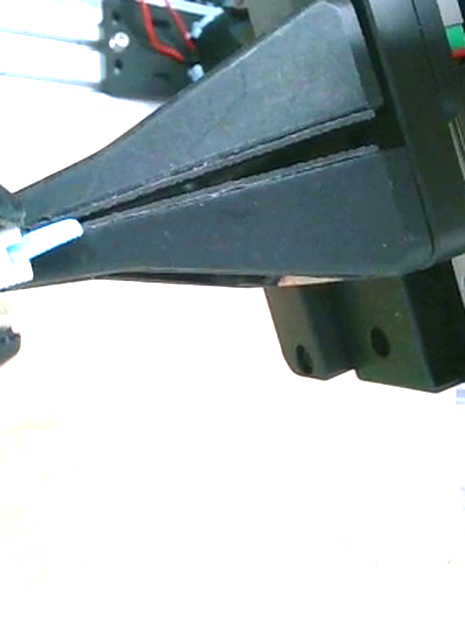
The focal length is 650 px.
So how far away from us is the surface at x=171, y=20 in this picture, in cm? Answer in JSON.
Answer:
{"answer_cm": 46.2}
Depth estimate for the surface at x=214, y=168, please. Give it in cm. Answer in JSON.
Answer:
{"answer_cm": 10.6}
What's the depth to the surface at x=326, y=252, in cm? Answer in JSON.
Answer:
{"answer_cm": 10.9}
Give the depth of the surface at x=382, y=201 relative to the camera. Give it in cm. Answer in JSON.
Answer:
{"answer_cm": 10.9}
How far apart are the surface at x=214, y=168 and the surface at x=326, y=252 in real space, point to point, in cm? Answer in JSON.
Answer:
{"answer_cm": 2.3}
